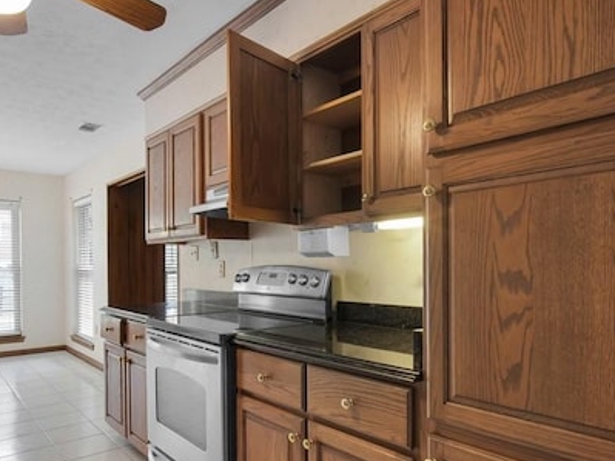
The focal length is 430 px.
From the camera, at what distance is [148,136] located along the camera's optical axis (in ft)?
10.7

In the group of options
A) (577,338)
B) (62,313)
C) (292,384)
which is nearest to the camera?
(577,338)

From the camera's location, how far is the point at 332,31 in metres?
2.14

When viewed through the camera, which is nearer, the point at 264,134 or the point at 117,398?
the point at 264,134

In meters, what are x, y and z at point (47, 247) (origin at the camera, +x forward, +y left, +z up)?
(6.21, 3.83, -0.26)

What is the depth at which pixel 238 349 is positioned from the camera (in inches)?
69.0

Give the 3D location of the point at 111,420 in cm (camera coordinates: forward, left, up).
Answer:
(298, 142, -138)

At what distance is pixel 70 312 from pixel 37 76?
13.3ft

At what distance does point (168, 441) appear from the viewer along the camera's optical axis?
2130 millimetres

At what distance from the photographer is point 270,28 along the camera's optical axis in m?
2.49

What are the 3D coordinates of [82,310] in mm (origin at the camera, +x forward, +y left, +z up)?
(5776, 3106, -1114)

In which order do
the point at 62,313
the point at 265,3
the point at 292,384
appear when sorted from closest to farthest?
the point at 292,384 → the point at 265,3 → the point at 62,313

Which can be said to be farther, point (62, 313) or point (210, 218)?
point (62, 313)

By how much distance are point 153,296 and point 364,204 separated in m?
4.14

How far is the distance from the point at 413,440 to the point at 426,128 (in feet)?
2.69

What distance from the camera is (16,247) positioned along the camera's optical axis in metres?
5.98

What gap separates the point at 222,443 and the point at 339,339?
2.28 feet

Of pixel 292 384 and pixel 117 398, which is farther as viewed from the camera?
pixel 117 398

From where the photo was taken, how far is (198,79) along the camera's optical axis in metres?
3.01

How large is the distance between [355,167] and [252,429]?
1.21m

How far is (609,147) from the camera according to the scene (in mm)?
856

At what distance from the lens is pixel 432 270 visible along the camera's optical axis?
1.08 meters

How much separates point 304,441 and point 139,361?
158 centimetres
